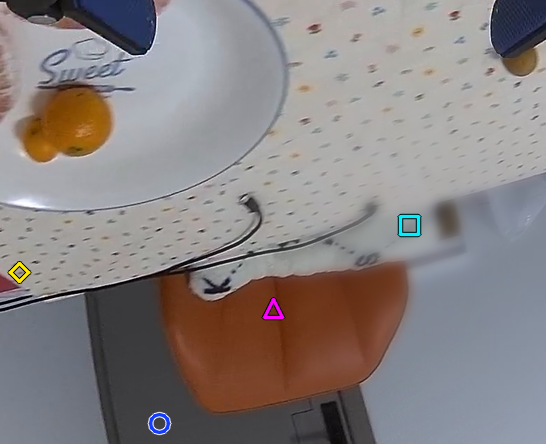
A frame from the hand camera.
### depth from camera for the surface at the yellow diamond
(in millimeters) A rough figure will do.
501 millimetres.

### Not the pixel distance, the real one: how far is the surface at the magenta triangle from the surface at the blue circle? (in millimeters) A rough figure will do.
953 millimetres.

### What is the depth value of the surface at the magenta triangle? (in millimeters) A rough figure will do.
986 millimetres.

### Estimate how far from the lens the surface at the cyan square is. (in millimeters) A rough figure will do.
912 millimetres.

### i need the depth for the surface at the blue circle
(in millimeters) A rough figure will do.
1677 millimetres.

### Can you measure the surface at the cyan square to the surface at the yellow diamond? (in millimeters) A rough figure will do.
653 millimetres.

